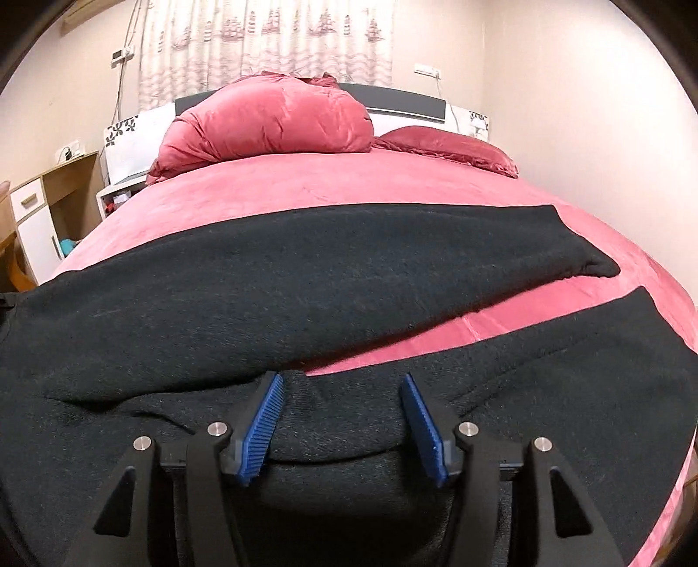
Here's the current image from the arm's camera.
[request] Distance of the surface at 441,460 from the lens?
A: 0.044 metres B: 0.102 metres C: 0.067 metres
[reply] C
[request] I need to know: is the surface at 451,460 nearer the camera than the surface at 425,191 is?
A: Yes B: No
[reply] A
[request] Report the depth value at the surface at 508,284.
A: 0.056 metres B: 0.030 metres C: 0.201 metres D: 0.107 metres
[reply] C
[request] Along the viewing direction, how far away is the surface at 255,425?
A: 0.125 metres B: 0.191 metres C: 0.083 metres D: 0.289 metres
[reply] C
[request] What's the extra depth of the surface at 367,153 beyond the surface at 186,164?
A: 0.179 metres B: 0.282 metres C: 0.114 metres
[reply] A
